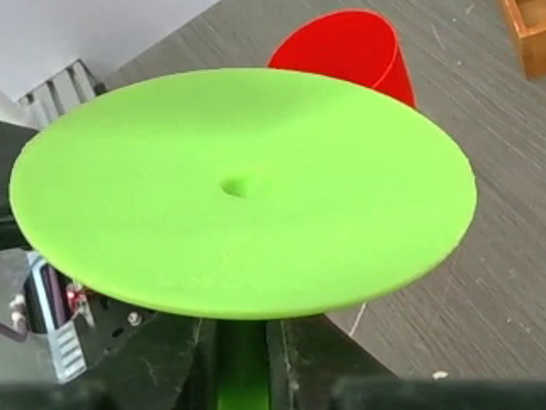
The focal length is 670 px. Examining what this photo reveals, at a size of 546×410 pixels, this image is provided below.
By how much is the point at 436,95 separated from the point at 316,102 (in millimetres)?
458

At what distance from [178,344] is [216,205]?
0.021m

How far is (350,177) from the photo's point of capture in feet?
0.357

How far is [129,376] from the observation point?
0.082m

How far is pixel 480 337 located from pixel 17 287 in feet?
1.380

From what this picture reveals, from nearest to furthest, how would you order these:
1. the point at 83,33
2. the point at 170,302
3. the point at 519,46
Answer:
1. the point at 170,302
2. the point at 519,46
3. the point at 83,33

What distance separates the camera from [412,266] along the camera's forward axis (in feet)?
0.298

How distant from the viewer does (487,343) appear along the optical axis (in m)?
0.429

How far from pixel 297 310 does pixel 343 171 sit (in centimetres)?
3.2

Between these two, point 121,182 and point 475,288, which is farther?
point 475,288

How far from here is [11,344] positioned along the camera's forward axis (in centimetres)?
58.4

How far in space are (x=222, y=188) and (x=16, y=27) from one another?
0.729 metres

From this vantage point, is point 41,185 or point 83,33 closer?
point 41,185

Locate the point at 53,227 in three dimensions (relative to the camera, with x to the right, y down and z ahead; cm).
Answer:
(-3.1, 0.3, 9.4)

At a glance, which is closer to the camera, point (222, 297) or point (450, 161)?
point (222, 297)

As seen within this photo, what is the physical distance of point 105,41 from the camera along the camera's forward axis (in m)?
0.802

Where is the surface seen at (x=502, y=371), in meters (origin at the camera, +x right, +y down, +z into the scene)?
(0.142, 0.103, 0.415)

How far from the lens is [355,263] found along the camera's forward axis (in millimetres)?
91

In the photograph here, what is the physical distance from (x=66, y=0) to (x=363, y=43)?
46.5cm

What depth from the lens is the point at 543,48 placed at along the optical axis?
1.661ft

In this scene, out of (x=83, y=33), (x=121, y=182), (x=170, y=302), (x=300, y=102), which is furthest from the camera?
(x=83, y=33)

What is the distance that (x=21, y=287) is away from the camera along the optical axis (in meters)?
0.621

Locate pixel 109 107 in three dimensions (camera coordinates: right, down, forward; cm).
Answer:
(-3.1, -1.8, 12.3)
